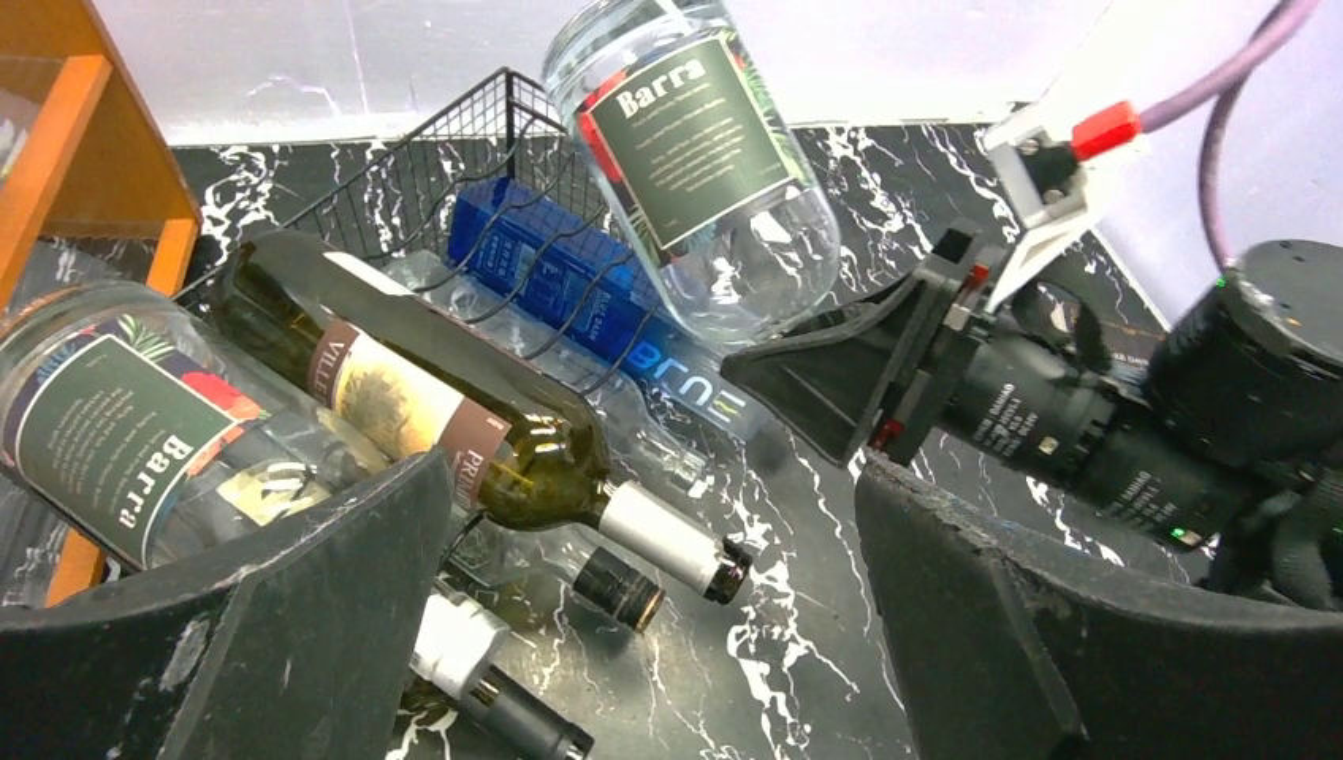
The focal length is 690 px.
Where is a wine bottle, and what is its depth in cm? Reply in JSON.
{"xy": [319, 315], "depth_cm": 31.8}
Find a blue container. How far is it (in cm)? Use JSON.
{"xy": [669, 360], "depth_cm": 52.1}
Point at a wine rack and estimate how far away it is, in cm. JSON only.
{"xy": [95, 193], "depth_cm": 47.3}
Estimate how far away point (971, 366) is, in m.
0.274
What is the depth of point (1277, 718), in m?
0.052
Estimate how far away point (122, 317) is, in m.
0.277
